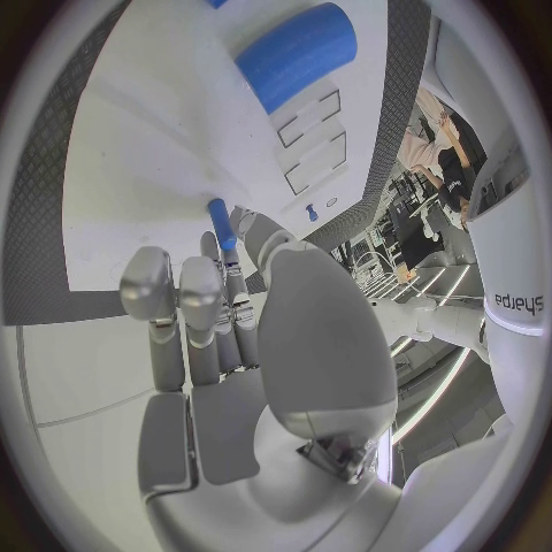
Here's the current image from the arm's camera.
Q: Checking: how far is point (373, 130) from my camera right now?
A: About 5.3 in from the camera.
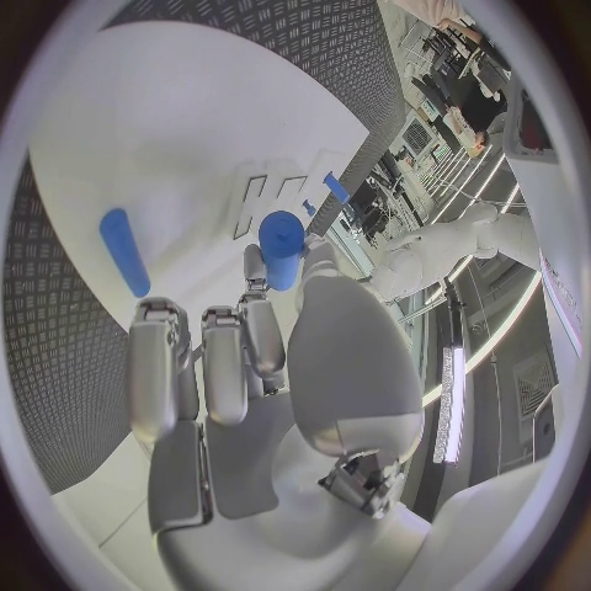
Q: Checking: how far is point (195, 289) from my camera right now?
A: About 6.6 in from the camera.
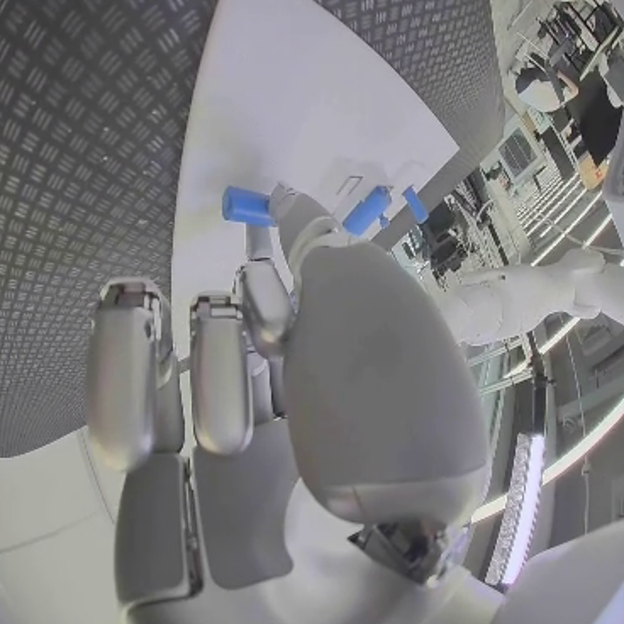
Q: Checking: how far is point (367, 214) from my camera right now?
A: About 7.6 in from the camera.
